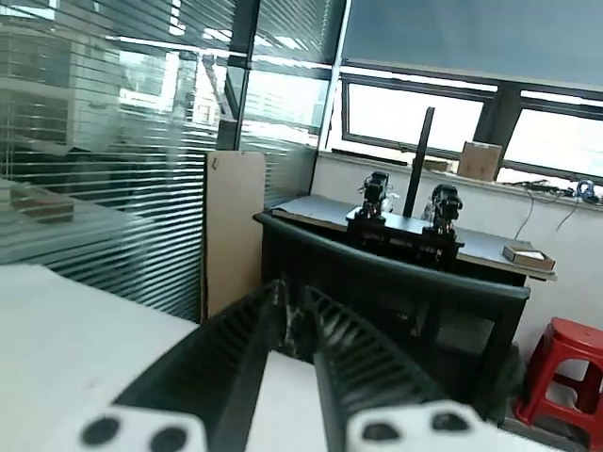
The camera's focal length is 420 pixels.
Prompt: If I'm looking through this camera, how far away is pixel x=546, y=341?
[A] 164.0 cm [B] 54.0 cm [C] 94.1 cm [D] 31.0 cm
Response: A

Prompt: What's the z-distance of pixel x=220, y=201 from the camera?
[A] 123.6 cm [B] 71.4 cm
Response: A

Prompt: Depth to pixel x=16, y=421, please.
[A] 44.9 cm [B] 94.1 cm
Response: A

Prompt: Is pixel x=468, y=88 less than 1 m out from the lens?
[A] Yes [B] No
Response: B

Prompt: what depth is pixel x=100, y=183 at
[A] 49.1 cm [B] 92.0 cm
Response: B

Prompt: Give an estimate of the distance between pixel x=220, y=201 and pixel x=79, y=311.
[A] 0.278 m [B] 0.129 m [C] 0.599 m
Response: C

